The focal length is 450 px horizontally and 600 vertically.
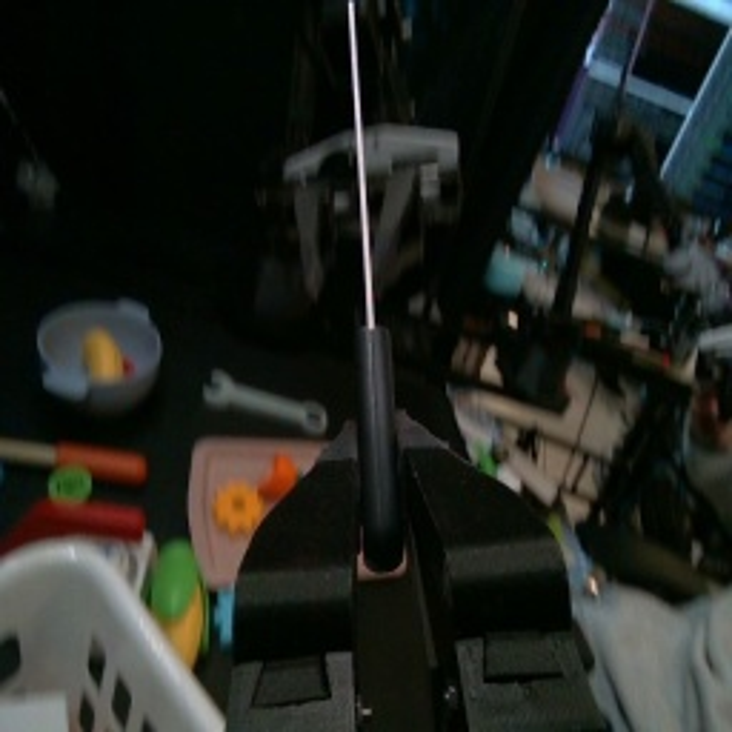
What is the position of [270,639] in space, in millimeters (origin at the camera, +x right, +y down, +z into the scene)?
(-15, 32, 71)

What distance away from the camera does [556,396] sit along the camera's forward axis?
0.735 m

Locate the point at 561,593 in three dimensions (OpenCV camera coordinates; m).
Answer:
(0.032, 0.027, 0.072)

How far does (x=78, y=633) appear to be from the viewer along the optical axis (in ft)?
0.780

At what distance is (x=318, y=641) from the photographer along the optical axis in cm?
7.1

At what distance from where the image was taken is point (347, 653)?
0.237 ft

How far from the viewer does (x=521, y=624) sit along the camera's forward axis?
0.237ft

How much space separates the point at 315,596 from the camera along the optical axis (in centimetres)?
7.2

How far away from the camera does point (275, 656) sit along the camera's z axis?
0.072 meters

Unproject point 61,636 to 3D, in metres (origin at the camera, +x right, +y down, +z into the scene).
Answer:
(-0.164, 0.108, 0.239)

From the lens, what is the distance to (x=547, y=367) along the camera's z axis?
2.396ft

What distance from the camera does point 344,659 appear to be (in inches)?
2.83
